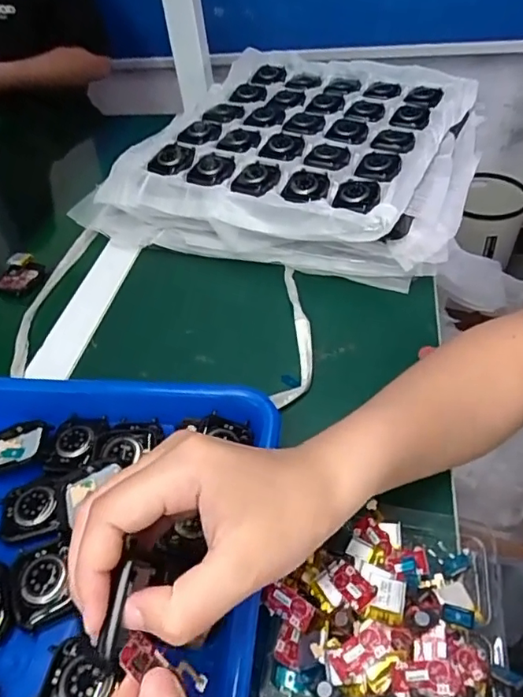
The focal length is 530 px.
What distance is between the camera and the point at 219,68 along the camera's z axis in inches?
43.24

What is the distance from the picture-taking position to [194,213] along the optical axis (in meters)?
0.484

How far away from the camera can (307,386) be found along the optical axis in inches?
15.77

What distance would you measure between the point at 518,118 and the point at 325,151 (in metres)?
0.785

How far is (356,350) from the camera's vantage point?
42.6cm

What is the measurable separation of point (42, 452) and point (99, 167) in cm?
110.9

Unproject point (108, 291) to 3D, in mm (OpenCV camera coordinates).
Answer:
(-153, -57, 534)

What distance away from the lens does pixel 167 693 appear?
0.662 feet

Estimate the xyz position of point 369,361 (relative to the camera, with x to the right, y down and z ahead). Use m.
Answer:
(0.087, 0.010, 0.423)

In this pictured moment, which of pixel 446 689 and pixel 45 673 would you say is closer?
pixel 446 689

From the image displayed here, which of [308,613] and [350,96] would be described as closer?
[308,613]

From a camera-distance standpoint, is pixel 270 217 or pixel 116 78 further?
pixel 116 78

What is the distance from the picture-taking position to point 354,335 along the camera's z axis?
17.09 inches

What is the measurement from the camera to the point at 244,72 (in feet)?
2.030

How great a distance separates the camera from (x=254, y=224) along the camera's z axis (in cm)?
46.2

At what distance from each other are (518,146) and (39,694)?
3.996ft

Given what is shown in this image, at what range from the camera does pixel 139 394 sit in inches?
14.57

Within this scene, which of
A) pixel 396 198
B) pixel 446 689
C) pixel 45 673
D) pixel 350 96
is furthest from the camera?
pixel 350 96

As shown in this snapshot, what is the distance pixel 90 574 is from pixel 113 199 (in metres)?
0.387

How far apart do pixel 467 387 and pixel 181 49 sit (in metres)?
0.587

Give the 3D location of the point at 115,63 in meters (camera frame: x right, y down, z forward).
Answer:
(-0.314, -0.614, 1.115)

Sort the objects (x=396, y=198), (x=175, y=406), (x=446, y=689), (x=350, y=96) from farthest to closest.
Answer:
1. (x=350, y=96)
2. (x=396, y=198)
3. (x=175, y=406)
4. (x=446, y=689)

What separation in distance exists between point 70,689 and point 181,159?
1.384 ft
